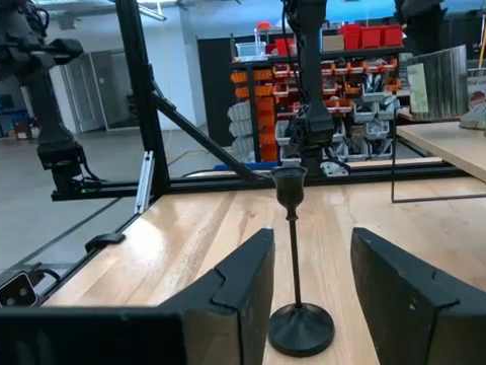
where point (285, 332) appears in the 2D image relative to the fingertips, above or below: below
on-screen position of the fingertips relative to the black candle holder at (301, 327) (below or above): above
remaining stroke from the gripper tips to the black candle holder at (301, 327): 15.3 cm
